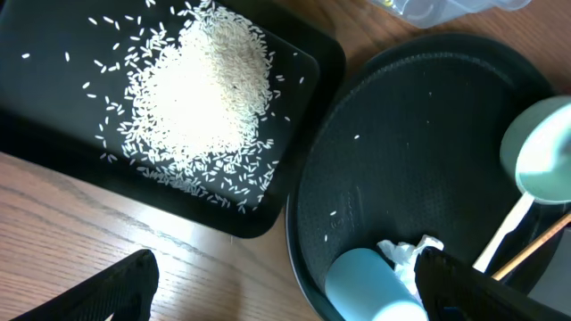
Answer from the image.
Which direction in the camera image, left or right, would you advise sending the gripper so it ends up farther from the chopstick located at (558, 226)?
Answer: left
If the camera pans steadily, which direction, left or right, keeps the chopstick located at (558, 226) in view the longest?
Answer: right
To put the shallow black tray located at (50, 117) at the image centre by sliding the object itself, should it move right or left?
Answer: right
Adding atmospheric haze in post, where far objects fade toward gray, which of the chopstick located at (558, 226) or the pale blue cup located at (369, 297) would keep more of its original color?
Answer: the pale blue cup
